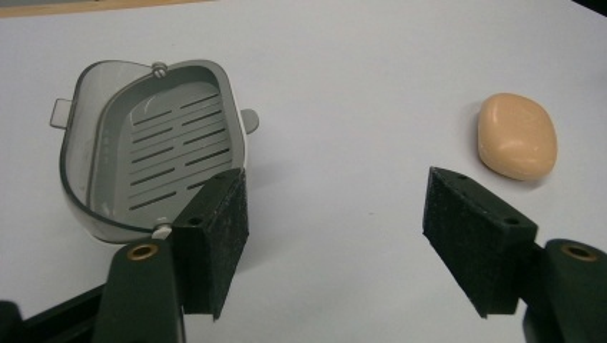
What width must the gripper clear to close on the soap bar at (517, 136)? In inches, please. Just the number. 2.3
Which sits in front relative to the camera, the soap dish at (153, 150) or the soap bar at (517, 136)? soap dish
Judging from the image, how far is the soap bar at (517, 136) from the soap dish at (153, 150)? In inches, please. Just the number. 10.0
